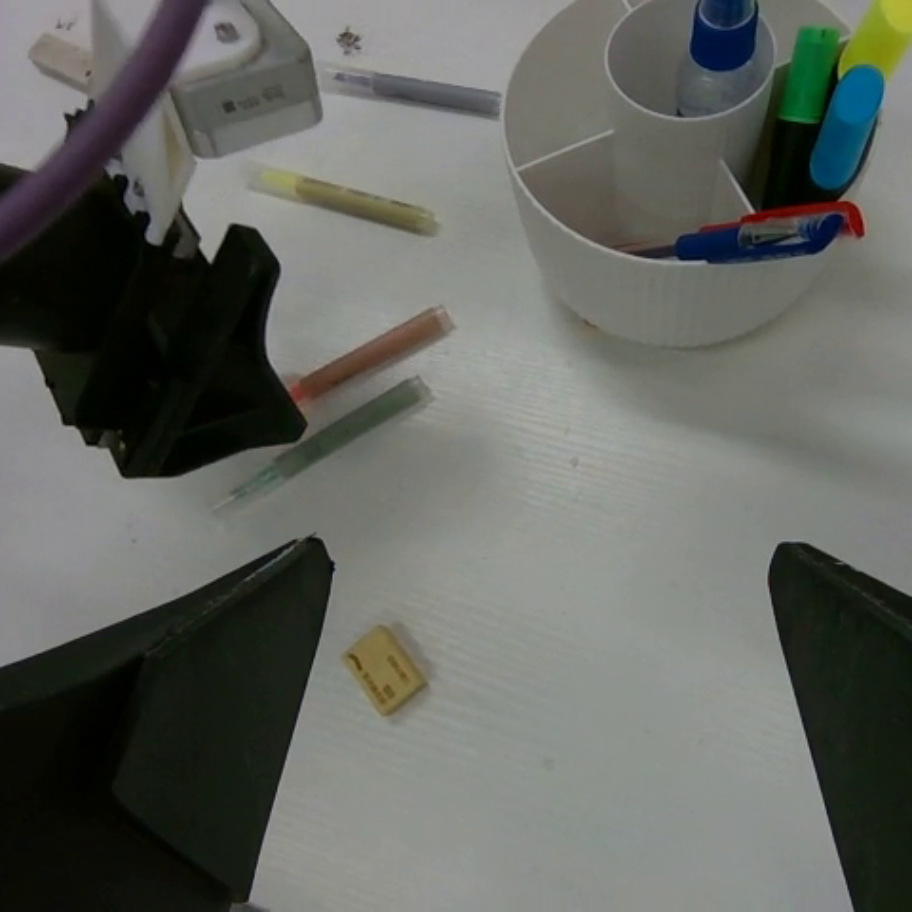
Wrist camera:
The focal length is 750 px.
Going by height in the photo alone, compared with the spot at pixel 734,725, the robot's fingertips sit higher.
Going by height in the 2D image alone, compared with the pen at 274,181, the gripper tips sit lower.
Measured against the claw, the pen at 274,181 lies left.
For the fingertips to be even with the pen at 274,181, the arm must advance 31cm.
